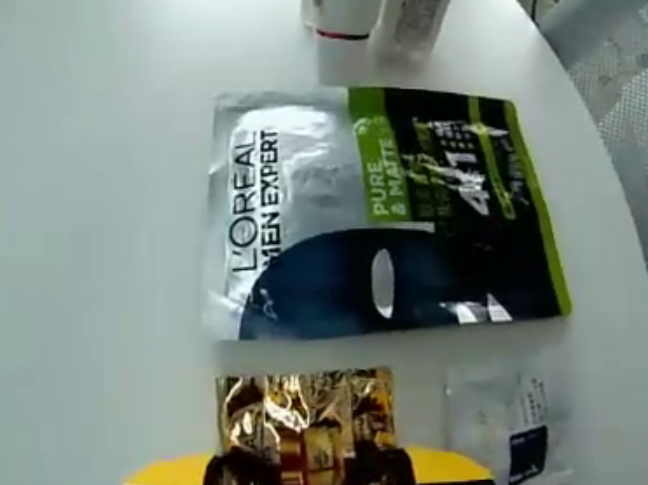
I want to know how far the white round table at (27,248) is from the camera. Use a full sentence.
In camera coordinates, the white round table at (27,248) has a depth of 13.5 cm.
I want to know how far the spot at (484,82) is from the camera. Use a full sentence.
In camera coordinates, the spot at (484,82) has a depth of 19.4 cm.
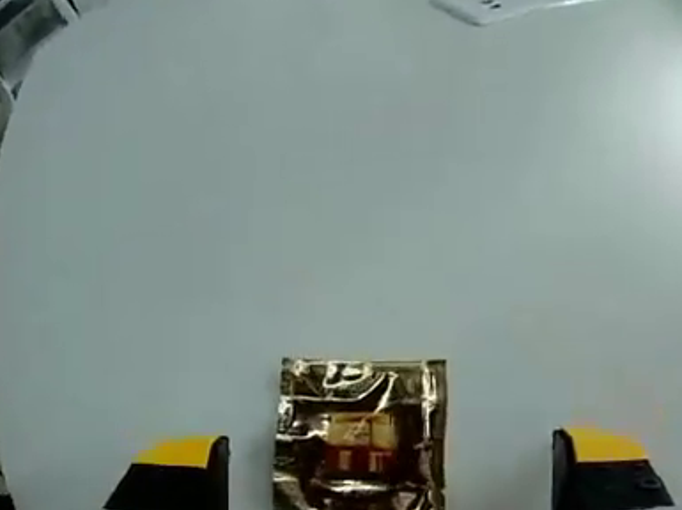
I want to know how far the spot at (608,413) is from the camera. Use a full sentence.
In camera coordinates, the spot at (608,413) has a depth of 11.8 cm.
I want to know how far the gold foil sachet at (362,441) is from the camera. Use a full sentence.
In camera coordinates, the gold foil sachet at (362,441) has a depth of 12.7 cm.
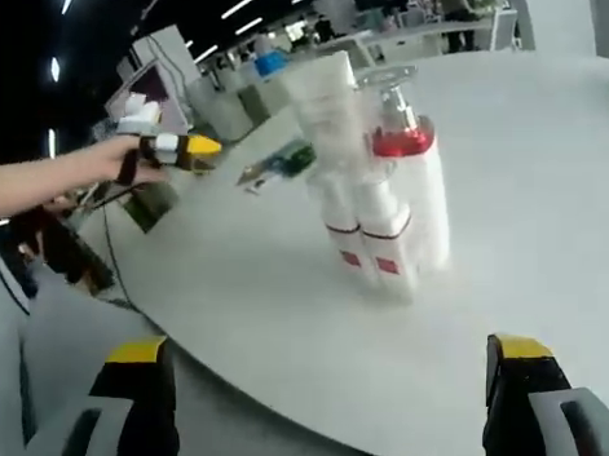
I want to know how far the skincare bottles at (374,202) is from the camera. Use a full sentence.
In camera coordinates, the skincare bottles at (374,202) has a depth of 15.4 cm.
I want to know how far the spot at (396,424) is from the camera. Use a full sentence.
In camera coordinates, the spot at (396,424) has a depth of 14.2 cm.
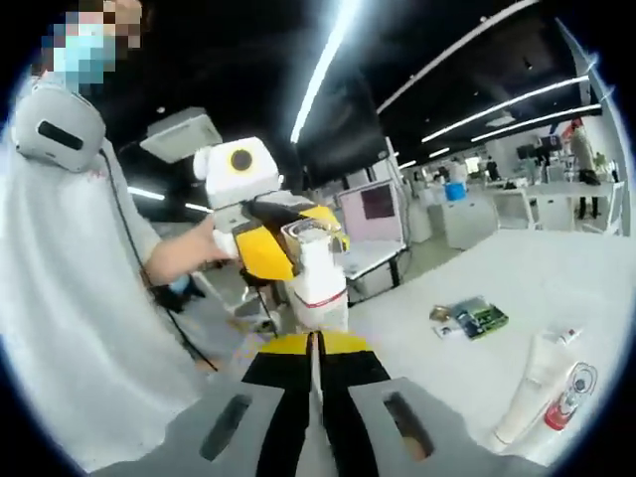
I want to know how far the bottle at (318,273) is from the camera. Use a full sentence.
In camera coordinates, the bottle at (318,273) has a depth of 11.6 cm.
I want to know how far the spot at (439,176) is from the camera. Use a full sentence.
In camera coordinates, the spot at (439,176) has a depth of 485.7 cm.
